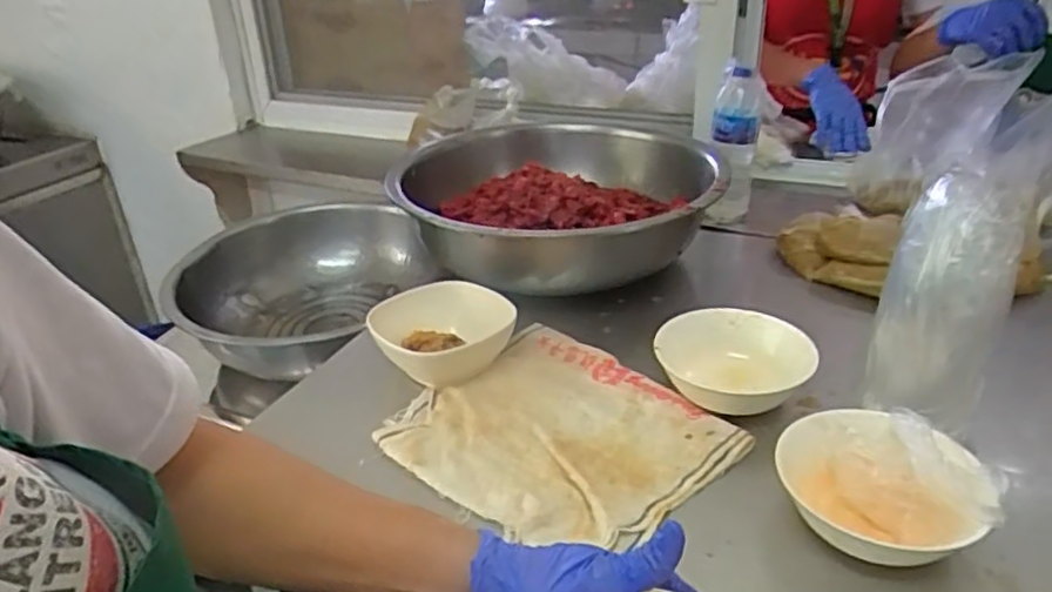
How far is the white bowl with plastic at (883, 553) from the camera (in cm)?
52.4
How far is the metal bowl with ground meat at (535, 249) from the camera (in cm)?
93.9
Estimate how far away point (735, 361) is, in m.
0.66
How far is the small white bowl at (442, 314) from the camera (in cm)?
73.4
